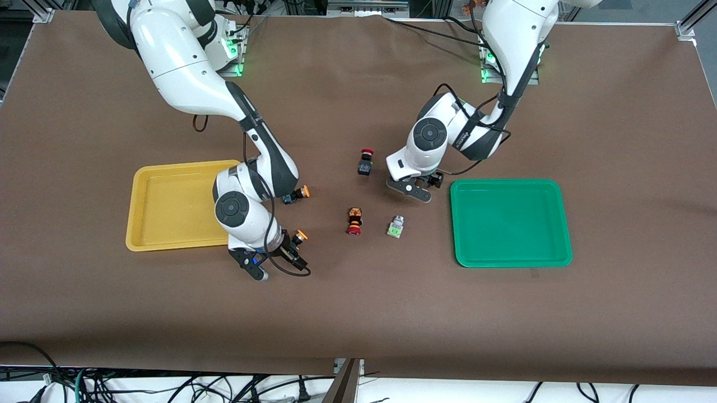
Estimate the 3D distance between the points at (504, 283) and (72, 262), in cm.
123.4
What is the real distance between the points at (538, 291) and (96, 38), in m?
1.686
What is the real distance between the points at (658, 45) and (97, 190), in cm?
195.2
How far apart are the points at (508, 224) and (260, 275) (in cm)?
71.9
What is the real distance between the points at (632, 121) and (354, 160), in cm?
92.4
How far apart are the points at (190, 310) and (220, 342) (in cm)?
12.4
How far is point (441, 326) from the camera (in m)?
0.994
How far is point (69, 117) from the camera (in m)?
1.203
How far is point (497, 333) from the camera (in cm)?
98.8
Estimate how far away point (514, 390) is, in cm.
95.0
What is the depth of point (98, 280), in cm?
103.4
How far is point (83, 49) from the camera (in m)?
1.286
